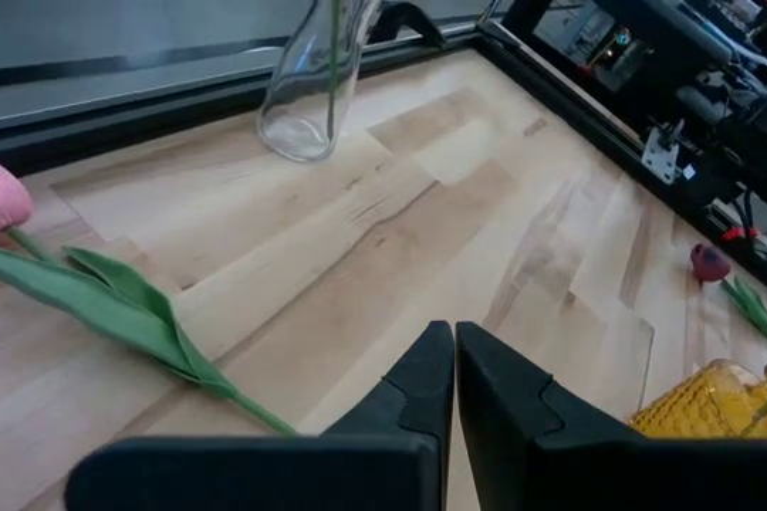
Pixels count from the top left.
From the tips of the fingers, how far is it to the stem near <240, 398>?
around 13.4 cm
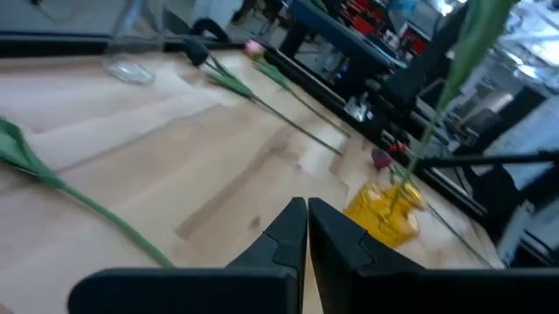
From the tips of the fingers, how far is it to the stem near <127, 229>?
around 15.3 cm
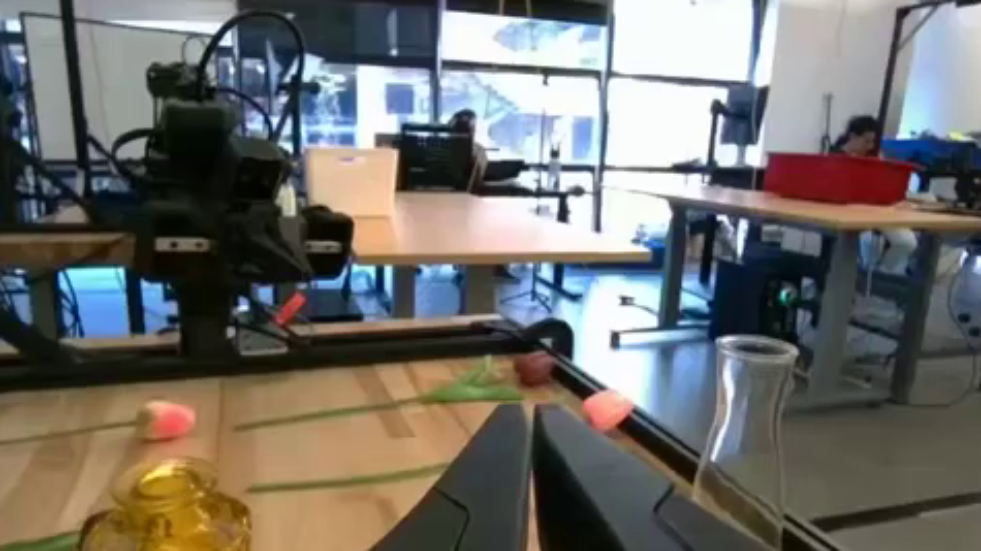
From the tips of the fingers, how far is it to the yellow vase?
around 24.5 cm
